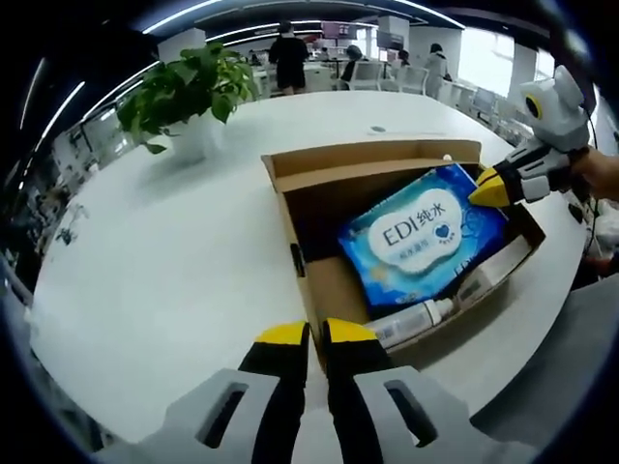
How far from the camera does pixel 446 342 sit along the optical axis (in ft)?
0.529

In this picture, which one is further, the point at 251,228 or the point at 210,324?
the point at 251,228

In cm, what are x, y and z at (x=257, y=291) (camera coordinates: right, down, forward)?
(-6.8, 6.9, 22.0)

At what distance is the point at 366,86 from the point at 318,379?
2960 millimetres

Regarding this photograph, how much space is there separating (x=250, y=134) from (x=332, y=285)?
0.495 m

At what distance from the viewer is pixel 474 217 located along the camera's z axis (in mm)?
166

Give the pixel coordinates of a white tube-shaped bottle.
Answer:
[414, 319]

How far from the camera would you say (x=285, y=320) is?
0.197 metres

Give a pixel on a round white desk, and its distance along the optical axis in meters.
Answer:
[164,261], 0.251 meters

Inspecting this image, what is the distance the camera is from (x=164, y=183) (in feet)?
1.315

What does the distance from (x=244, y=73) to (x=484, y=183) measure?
520mm

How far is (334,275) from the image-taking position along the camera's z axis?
22.4cm

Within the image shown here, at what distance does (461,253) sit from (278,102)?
88.5 centimetres

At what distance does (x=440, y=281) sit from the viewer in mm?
167

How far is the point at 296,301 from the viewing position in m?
0.212

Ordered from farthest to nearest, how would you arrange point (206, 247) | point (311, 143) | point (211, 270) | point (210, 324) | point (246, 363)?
1. point (311, 143)
2. point (206, 247)
3. point (211, 270)
4. point (210, 324)
5. point (246, 363)

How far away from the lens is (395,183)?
0.214 metres

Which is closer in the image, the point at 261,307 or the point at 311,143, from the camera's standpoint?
the point at 261,307

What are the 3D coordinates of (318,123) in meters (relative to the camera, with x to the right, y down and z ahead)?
(0.005, -0.313, 0.538)

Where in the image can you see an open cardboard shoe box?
(319, 290)
